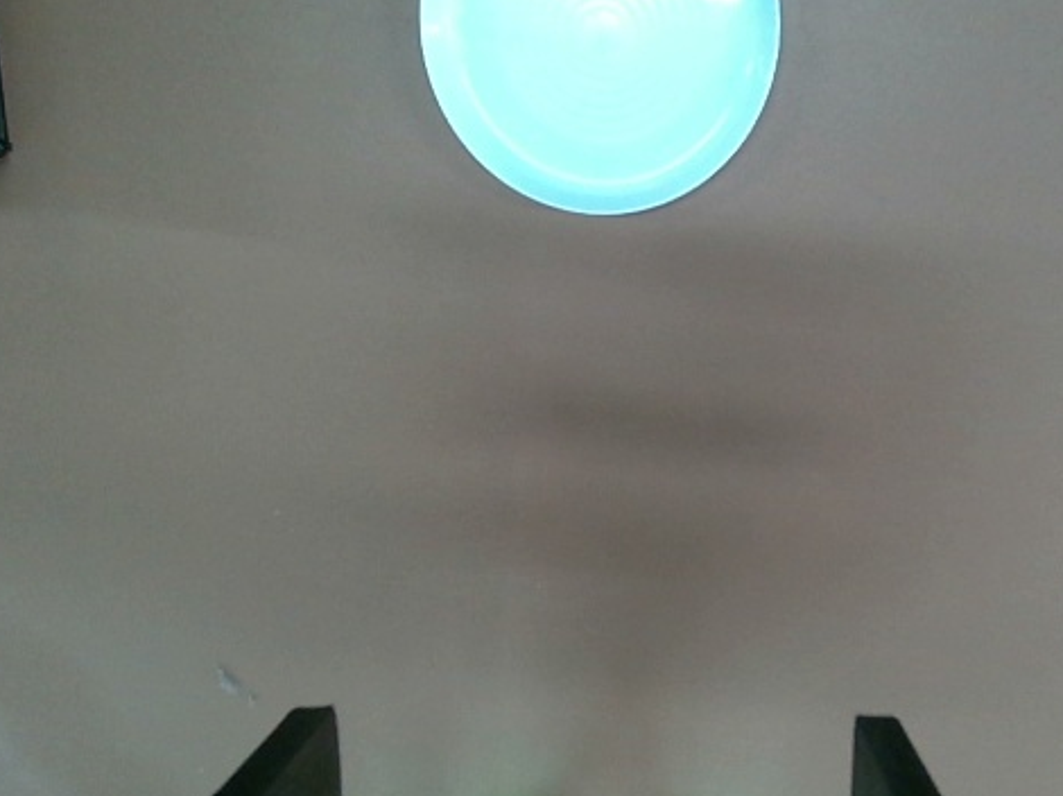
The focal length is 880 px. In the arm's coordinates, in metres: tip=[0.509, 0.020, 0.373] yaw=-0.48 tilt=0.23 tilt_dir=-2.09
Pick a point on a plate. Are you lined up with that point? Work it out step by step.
Plate: pixel (602, 12)
Spot straight below the gripper: (641, 300)
Offset right in the picture ≈ -0.018 m
Offset up in the picture ≈ 0.155 m
Picture right, in the arm's axes = (cos(yaw), sin(yaw)) = (cos(-0.48), sin(-0.48)) = (0.887, -0.462)
Picture up, in the arm's axes = (-sin(yaw), cos(yaw)) = (0.462, 0.887)
Move = offset right × picture right + offset up × picture up = -0.018 × (0.887, -0.462) + 0.155 × (0.462, 0.887) = (0.056, 0.146) m
New position = tip + move = (0.509, 0.020) + (0.056, 0.146) = (0.565, 0.166) m
Length of the move = √(0.056² + 0.146²) = 0.156 m
Lined up (within 0.02 m)? 0.156 ≥ 0.02, so no
